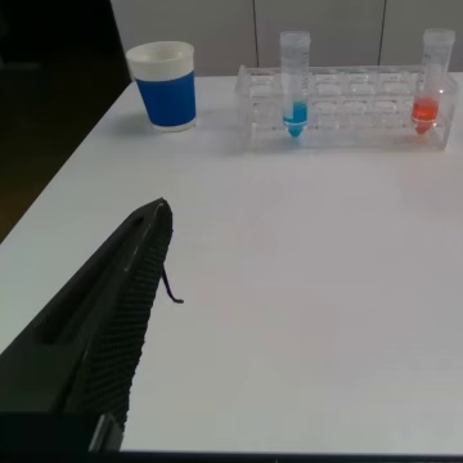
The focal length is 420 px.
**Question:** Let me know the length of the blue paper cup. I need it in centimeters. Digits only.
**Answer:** 10.7

